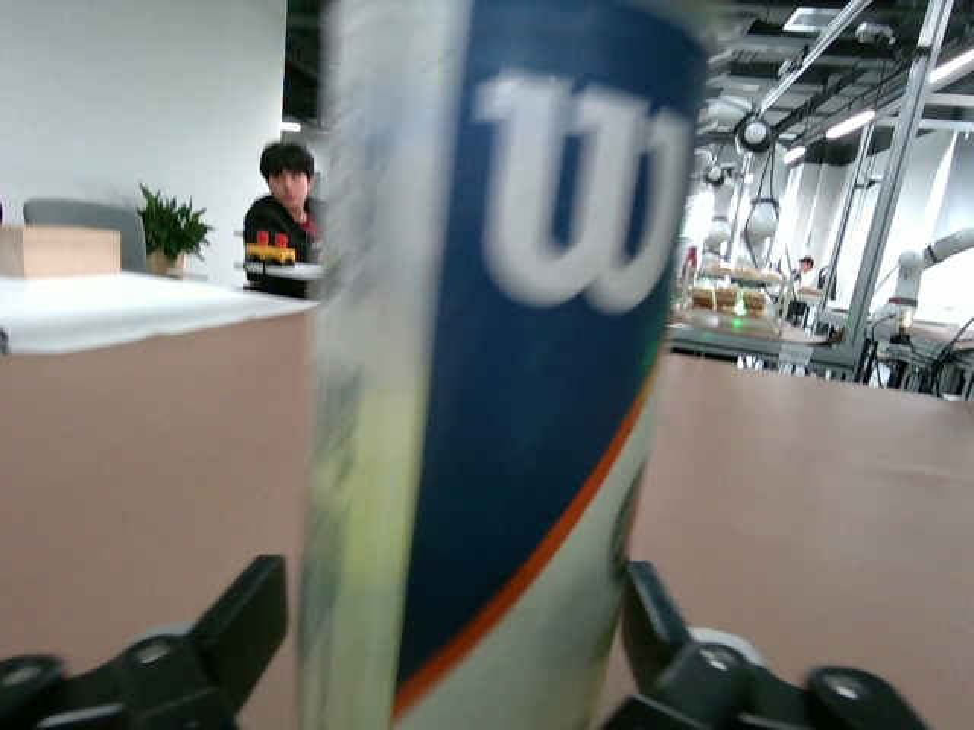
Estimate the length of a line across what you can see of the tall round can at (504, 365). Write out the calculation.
Real size ≈ 5.9 cm
Edges: (319, 358), (655, 372)
Size in pixels = √((655 - 319)² + (372 - 358)²) = 336 px
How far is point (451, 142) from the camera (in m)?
0.082
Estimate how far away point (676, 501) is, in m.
0.443
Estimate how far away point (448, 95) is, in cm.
8.1
